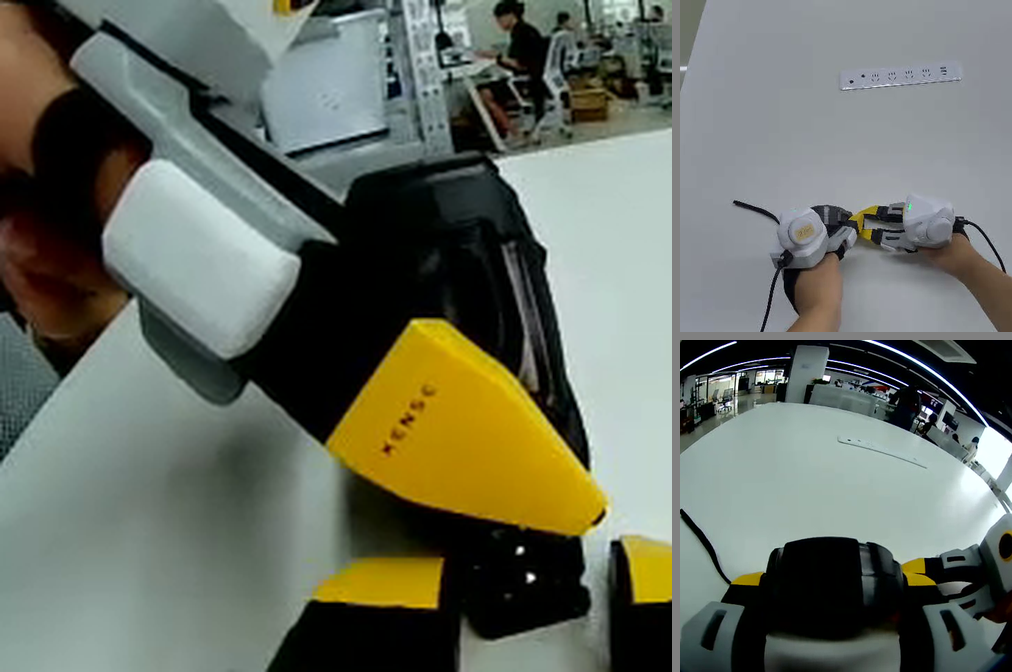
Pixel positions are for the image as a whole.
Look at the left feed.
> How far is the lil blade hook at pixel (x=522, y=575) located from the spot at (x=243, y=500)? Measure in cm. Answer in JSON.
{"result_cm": 10.1}
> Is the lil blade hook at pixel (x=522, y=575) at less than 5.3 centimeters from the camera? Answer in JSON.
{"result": false}
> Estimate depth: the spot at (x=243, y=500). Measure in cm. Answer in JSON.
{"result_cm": 18.4}
